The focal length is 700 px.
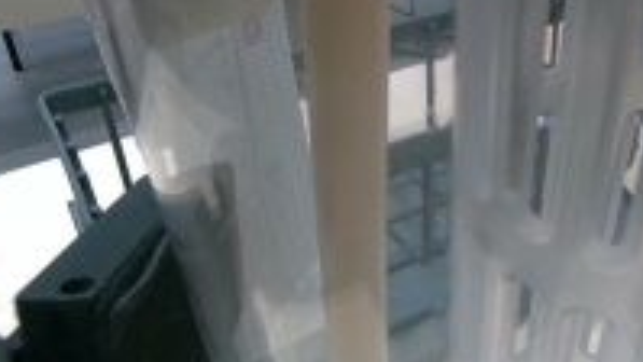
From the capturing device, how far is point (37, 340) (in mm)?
71

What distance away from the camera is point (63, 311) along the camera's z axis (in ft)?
0.229

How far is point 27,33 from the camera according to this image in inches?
91.00

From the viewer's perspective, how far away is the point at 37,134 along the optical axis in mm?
1791

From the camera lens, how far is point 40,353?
2.82 inches

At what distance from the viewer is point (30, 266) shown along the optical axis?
34.9cm
